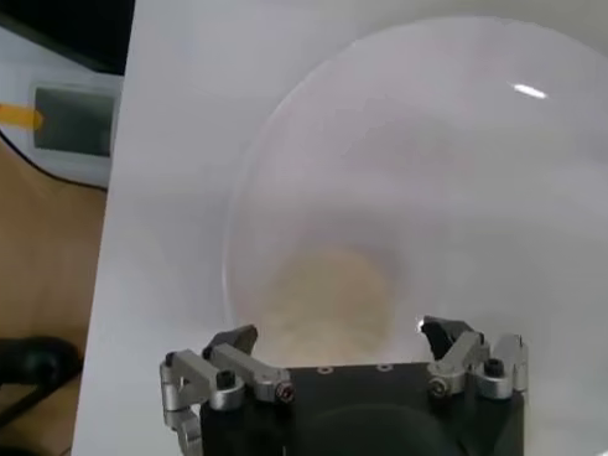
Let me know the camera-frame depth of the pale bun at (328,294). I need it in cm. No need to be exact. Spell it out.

Twenty-eight centimetres

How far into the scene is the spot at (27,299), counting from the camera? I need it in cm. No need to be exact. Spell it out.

One hundred four centimetres

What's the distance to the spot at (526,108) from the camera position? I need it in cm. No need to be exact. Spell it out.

Twenty-seven centimetres

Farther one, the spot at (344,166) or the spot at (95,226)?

The spot at (95,226)

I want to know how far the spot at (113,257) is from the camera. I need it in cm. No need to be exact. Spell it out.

Twenty-nine centimetres

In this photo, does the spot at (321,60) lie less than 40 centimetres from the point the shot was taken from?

Yes

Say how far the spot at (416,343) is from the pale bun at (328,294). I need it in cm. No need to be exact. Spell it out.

Seven centimetres

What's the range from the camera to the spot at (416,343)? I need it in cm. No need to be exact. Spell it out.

Twenty-seven centimetres

